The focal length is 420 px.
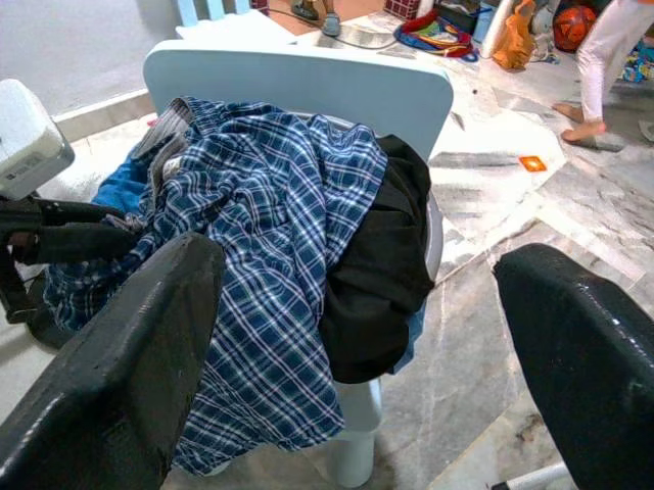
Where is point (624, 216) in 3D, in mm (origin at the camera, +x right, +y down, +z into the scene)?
(873, -74, 1208)

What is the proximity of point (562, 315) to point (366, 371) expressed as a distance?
0.229 m

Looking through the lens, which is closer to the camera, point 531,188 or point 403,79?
point 403,79

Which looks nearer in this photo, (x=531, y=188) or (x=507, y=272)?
(x=507, y=272)

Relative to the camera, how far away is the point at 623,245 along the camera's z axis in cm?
114.3

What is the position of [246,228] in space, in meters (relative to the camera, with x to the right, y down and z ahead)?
(-0.061, -0.011, 0.318)

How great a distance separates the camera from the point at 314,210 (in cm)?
30.6

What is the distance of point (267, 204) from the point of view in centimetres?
32.9

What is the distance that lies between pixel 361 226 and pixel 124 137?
50.28 inches

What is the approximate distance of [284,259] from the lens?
297 mm

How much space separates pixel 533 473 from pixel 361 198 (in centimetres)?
75.8

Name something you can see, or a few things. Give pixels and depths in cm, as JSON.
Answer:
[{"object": "black garment", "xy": [383, 276], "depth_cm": 28.2}]

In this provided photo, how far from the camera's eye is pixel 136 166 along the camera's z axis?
0.416m

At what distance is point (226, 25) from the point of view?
50.45 inches

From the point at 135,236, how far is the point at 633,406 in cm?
32.6

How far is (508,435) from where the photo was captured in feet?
2.712

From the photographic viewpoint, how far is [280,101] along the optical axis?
493mm

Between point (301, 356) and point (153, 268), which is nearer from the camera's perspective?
point (153, 268)
